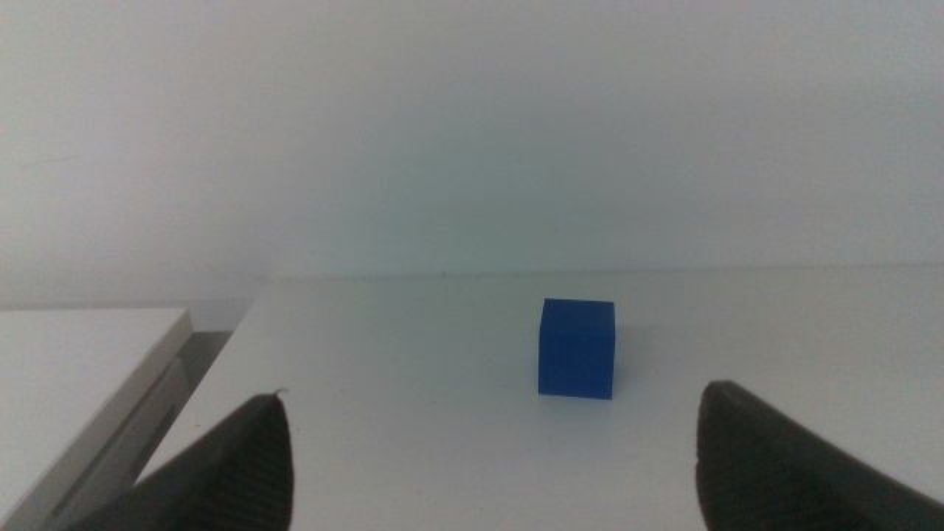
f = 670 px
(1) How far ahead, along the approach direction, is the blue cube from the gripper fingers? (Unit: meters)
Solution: 0.309 m.
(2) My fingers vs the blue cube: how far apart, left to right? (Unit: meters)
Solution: 0.069 m right.
